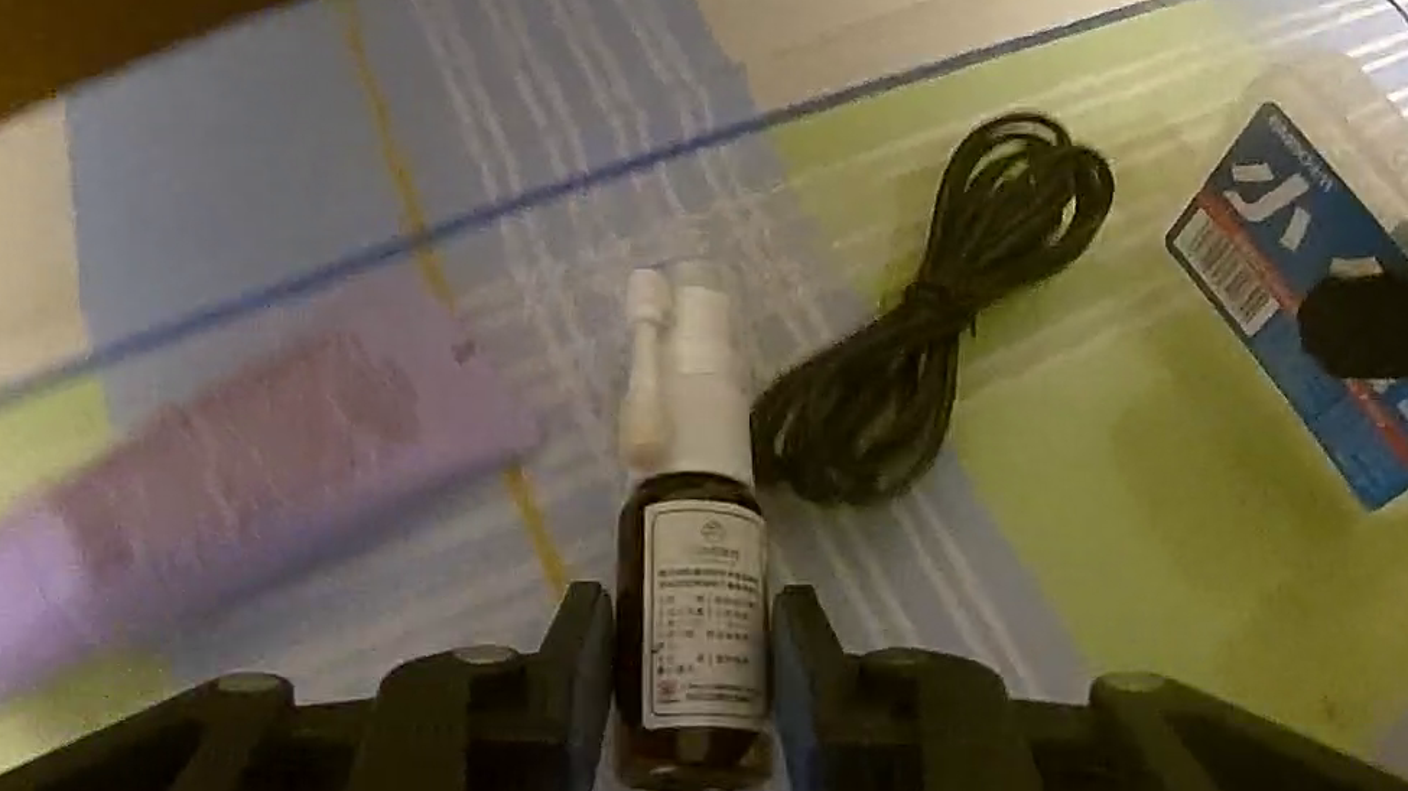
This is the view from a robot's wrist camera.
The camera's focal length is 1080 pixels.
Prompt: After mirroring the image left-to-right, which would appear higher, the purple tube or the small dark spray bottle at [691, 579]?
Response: the purple tube

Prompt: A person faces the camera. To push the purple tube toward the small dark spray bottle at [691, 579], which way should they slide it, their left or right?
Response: left

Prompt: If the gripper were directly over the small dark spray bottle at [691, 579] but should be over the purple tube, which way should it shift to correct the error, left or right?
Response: left

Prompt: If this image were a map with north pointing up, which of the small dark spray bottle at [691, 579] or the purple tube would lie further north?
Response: the purple tube

